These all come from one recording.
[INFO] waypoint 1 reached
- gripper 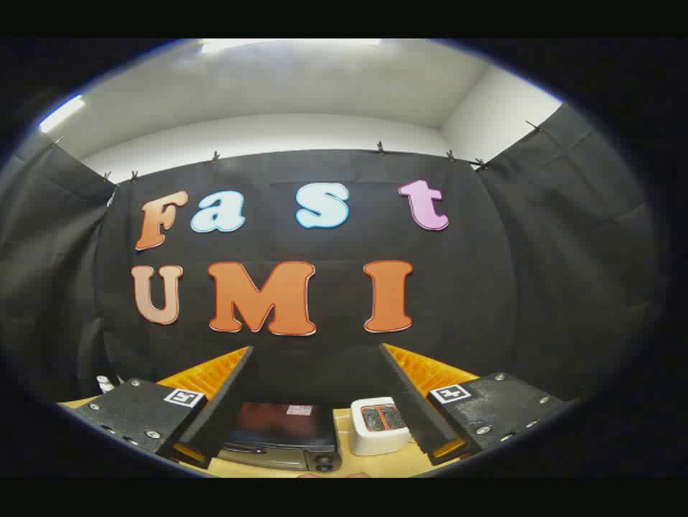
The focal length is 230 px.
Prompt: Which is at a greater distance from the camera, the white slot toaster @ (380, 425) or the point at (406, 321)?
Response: The point at (406, 321).

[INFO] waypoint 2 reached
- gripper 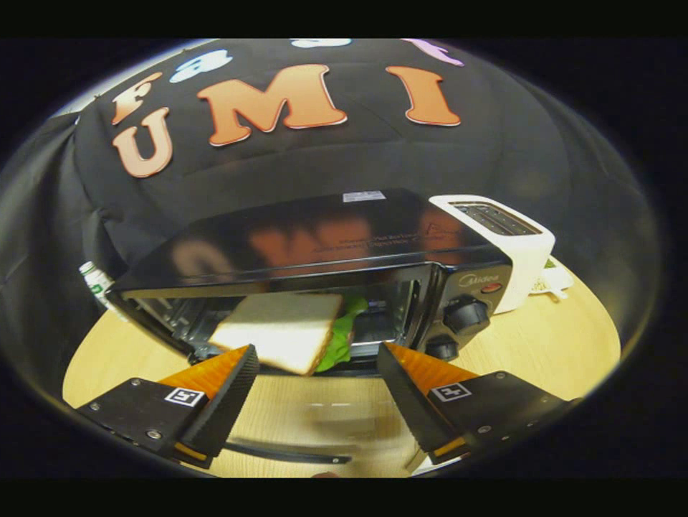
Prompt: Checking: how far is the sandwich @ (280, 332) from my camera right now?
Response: 20.3 cm.

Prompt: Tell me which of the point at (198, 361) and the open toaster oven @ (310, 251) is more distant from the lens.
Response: The point at (198, 361).

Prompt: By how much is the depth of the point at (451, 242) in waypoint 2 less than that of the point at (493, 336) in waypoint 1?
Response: 64.7 cm.

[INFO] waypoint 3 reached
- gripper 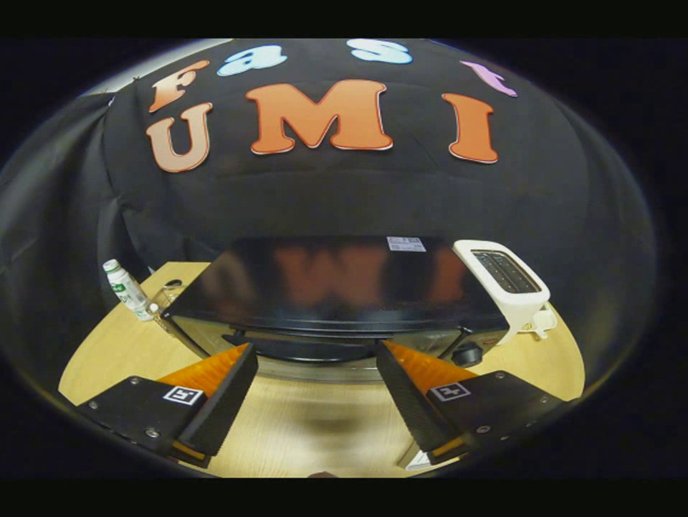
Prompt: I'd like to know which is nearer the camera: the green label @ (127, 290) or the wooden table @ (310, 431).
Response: The wooden table.

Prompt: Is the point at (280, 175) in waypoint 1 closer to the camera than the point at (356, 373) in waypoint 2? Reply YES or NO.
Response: NO.

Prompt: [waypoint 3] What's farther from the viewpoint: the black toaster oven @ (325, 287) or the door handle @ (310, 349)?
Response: The black toaster oven.

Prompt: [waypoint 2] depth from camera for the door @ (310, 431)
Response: 18.9 cm.

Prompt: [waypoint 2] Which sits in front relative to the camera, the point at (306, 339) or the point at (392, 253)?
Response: The point at (392, 253).

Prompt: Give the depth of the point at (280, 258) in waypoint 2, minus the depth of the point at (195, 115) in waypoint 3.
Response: -32.6 cm.

